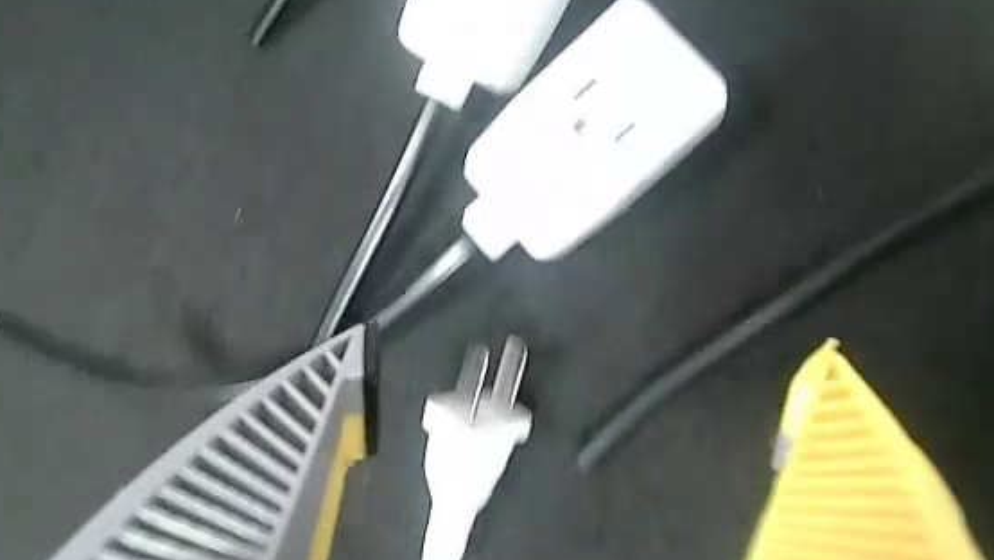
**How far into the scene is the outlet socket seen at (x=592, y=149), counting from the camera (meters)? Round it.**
0.16 m

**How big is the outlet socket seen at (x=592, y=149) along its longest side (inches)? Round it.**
2 in

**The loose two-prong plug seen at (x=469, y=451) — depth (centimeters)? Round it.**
17 cm

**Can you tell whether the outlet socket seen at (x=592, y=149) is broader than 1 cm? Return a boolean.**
True

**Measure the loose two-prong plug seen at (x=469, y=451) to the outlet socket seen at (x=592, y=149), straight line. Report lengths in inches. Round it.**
3 in

